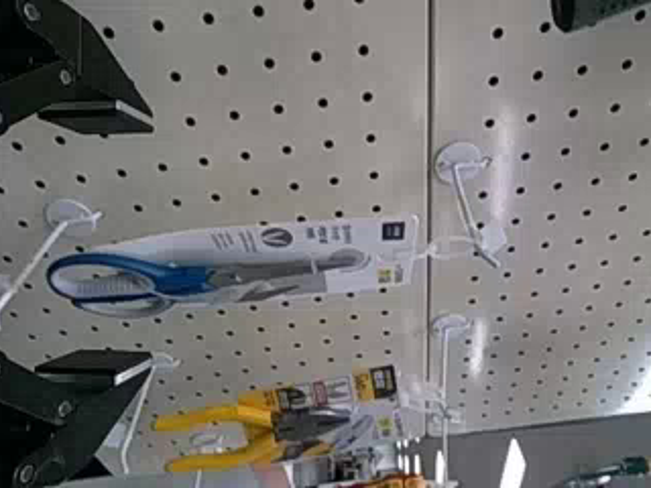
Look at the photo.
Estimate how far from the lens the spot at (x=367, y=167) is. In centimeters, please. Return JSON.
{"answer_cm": 31.3}

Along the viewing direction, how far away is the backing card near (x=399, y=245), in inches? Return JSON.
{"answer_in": 9.6}

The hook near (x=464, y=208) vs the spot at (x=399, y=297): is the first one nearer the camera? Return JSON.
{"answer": true}

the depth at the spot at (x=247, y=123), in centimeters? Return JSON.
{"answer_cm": 29.1}

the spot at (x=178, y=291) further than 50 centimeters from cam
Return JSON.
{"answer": false}

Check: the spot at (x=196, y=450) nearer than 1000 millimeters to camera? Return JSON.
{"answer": true}

